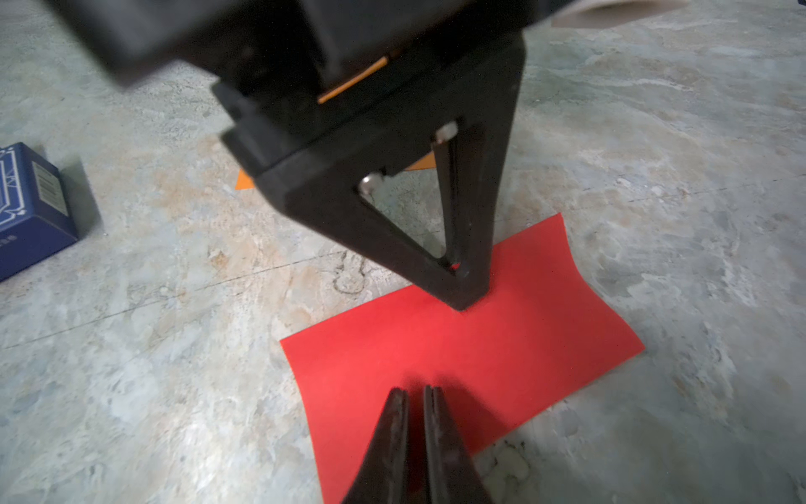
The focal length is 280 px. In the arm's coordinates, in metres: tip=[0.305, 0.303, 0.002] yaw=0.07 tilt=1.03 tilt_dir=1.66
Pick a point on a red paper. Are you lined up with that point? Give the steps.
Red paper: pixel (501, 348)
Going straight down, the gripper lands at: (412, 410)
Gap right in the picture ≈ 0.033 m
Gap up in the picture ≈ 0.020 m
Picture right, in the arm's axes = (cos(yaw), sin(yaw)) = (cos(0.07), sin(0.07)) = (0.998, 0.070)
Picture up, in the arm's axes = (-sin(yaw), cos(yaw)) = (-0.070, 0.998)
Move = gap right × picture right + gap up × picture up = 0.033 × (0.998, 0.070) + 0.020 × (-0.070, 0.998) = (0.032, 0.022) m
Goal = tip + move = (0.305, 0.303) + (0.032, 0.022) = (0.337, 0.325) m
Distance to move = √(0.032² + 0.022²) = 0.039 m
Lined up (within 0.02 m)? 0.039 ≥ 0.02, so no
